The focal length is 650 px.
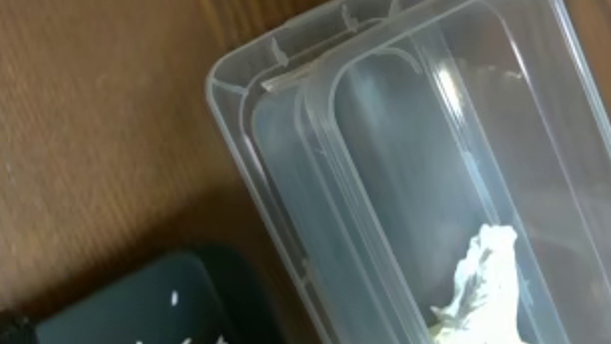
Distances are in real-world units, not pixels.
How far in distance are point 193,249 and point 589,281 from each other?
0.220m

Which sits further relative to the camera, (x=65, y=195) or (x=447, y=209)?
(x=447, y=209)

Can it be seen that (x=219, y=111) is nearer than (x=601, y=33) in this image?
Yes

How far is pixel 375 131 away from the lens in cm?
35.6

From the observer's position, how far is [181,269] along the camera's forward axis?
0.312 metres

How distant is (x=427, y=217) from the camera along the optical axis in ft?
1.221

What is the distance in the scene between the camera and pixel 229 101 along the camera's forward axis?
12.75 inches

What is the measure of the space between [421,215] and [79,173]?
18.4cm

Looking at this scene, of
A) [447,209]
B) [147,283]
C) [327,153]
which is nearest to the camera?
[327,153]

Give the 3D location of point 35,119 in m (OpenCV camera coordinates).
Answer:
(-0.117, -0.023, 0.287)

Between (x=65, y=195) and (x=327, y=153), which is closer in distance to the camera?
(x=327, y=153)

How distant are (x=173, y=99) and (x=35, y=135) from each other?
0.063 metres

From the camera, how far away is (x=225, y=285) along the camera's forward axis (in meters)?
0.323

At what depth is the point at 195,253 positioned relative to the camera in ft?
1.037

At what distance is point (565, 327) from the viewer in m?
0.409

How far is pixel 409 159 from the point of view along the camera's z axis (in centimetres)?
36.7

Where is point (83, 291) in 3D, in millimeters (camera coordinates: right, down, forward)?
(-98, 52, 298)

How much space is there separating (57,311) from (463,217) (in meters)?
0.222

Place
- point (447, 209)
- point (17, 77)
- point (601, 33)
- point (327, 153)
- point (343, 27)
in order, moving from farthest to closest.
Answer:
1. point (601, 33)
2. point (447, 209)
3. point (343, 27)
4. point (17, 77)
5. point (327, 153)

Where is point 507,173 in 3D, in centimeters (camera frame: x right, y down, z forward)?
(11.8, 0.0, 37.6)

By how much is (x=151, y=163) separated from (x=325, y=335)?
12.7 cm

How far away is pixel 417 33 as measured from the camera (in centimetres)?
25.2

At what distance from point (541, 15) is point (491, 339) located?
0.574ft
